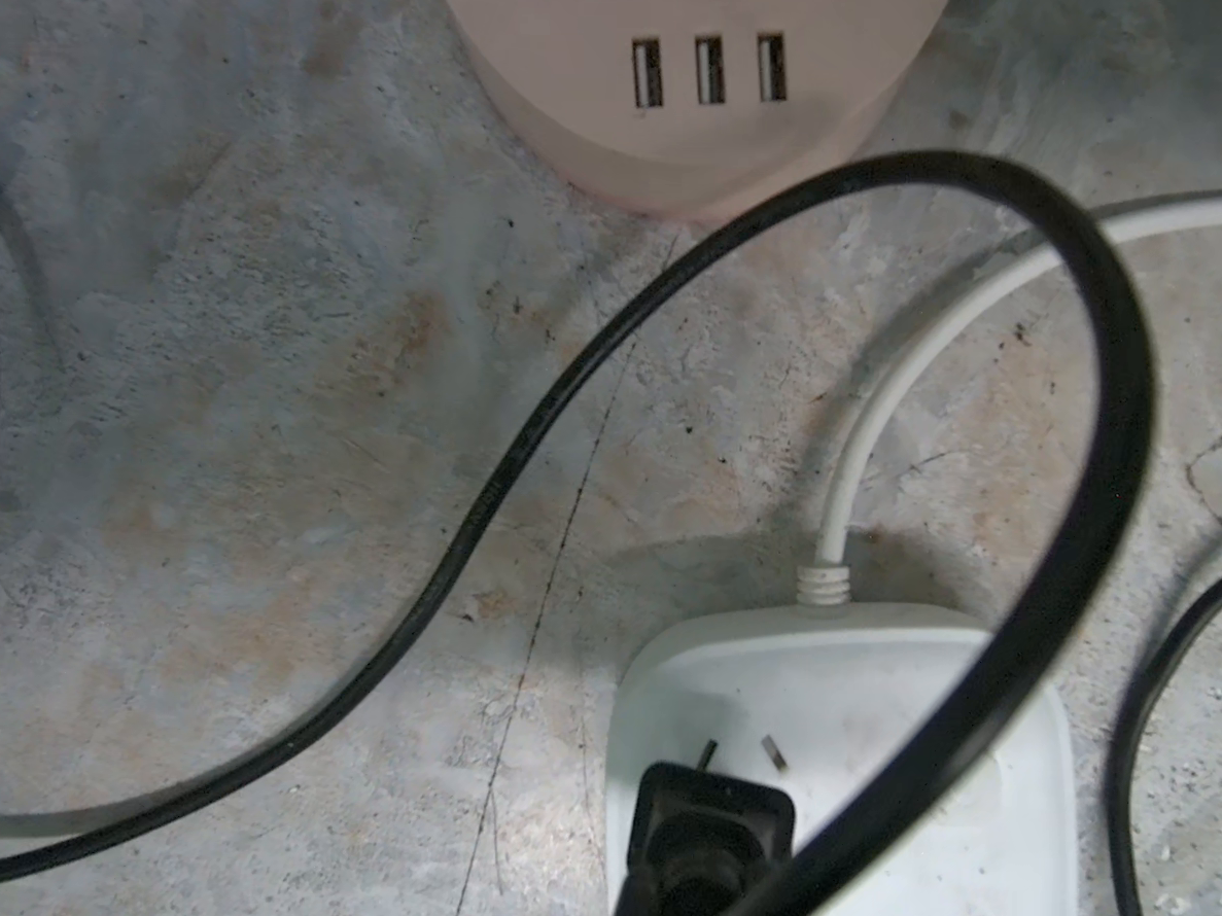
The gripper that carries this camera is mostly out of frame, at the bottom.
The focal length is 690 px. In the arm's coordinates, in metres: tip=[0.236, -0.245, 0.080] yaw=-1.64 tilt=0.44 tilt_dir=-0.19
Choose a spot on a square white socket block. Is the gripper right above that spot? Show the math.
Square white socket block: at (808, 691)
Going straight down, the gripper lands at: (690, 766)
Offset right in the image ~ 0.023 m
Offset up in the image ~ 0.014 m
Image right, in the arm's axes = (cos(yaw), sin(yaw)) = (cos(-1.64), sin(-1.64)) = (-0.069, -0.998)
Image up, in the arm's axes = (-sin(yaw), cos(yaw)) = (0.998, -0.069)
Move = offset right * image right + offset up * image up = 0.023 * (-0.069, -0.998) + 0.014 * (0.998, -0.069) = (0.012, -0.024) m
Target = tip + move = (0.236, -0.245) + (0.012, -0.024) = (0.248, -0.269) m
Length of the move = sqrt(0.012**2 + (-0.024)**2) = 0.027 m
Lined up (within 0.02 m)? 0.027 >= 0.02, so no
